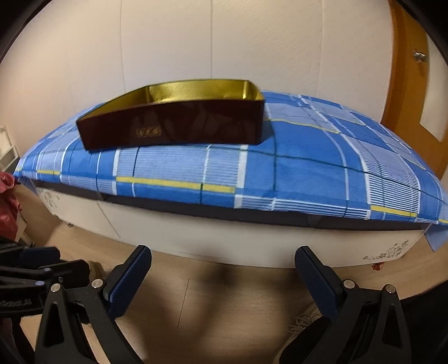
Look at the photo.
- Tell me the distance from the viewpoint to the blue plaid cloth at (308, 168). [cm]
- Approx. 19.0 cm
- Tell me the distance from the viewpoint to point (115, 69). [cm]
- Approx. 53.4 cm
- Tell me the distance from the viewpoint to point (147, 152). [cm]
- Approx. 20.1 cm
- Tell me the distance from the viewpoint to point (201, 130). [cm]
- Approx. 18.8 cm
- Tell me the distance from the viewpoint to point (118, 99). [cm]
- Approx. 26.8 cm
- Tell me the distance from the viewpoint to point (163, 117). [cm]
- Approx. 17.7 cm
